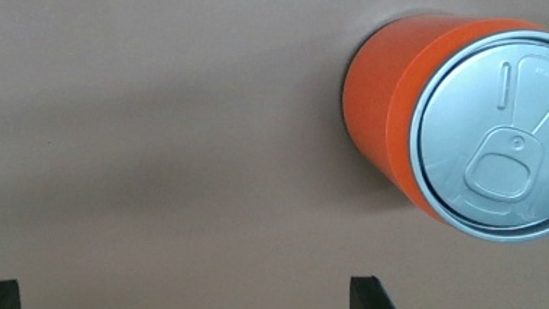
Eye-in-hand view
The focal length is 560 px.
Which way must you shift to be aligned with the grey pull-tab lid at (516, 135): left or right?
Right.
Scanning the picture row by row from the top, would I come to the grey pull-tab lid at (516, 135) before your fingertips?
Yes.
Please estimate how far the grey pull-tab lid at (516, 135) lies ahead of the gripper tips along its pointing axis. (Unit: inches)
10.1 inches.
